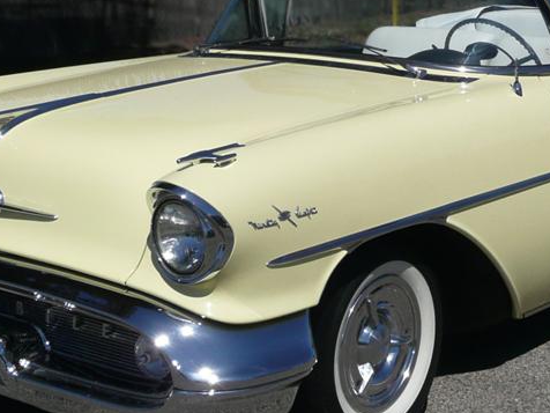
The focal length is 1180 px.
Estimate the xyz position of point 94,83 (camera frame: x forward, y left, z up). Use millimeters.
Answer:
(4405, 663, 451)

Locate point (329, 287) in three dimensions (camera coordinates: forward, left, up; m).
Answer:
(3.40, -0.16, -0.23)

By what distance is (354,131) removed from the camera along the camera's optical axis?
3.53 metres

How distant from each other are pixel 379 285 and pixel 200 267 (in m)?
0.69

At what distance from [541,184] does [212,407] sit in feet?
4.81

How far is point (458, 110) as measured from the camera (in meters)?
3.83

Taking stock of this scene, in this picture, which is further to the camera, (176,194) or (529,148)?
(529,148)

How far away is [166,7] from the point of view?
42.1 feet

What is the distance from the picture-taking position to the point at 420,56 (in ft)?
14.2

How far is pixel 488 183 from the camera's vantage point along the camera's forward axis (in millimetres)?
3754

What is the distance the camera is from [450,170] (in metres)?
3.65

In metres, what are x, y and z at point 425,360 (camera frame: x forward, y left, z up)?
(3.78, -0.48, -0.49)

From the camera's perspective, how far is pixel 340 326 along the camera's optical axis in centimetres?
341

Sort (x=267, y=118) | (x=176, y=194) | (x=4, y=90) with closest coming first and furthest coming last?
(x=176, y=194) < (x=267, y=118) < (x=4, y=90)

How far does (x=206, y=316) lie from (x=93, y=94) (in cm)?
132

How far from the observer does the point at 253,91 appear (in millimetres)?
4080

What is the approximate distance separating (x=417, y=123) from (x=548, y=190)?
0.60 metres

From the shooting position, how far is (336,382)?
3431 mm

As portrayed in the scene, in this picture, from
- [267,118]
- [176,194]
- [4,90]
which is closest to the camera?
[176,194]

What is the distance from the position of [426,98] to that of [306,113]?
452 millimetres

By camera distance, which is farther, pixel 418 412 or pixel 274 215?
pixel 418 412

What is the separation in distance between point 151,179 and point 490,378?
1573 millimetres

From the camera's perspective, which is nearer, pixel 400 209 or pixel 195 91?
pixel 400 209
